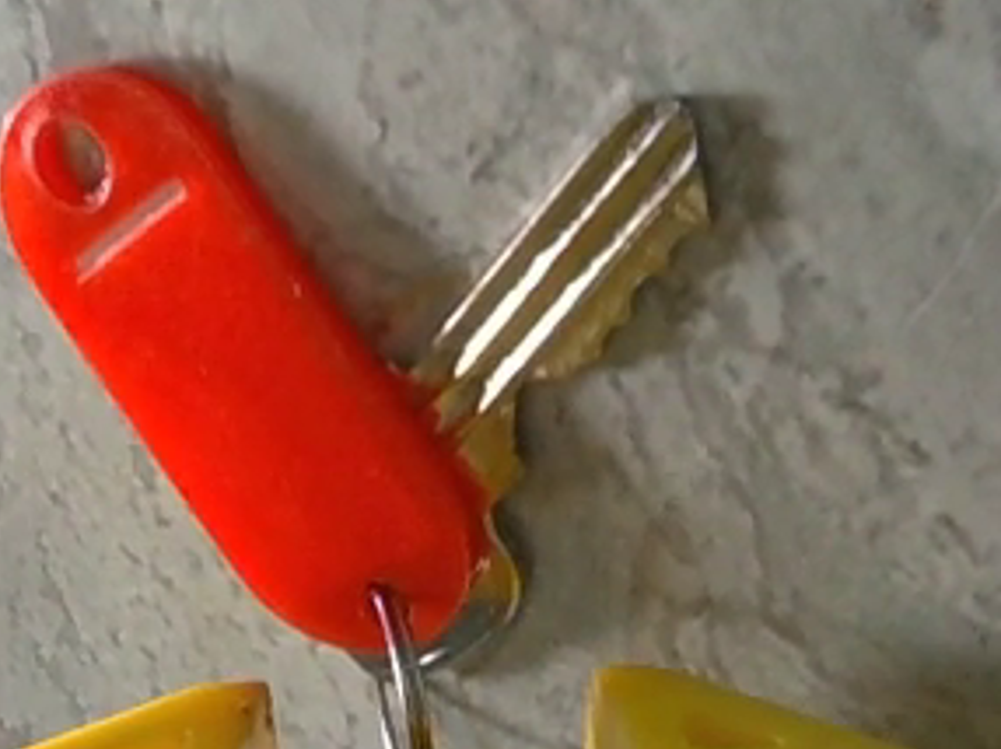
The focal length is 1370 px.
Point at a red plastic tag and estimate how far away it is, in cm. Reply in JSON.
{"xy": [309, 456], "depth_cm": 9.7}
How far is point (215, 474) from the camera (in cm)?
10.1
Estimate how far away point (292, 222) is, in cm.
9.5
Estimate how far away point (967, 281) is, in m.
0.076
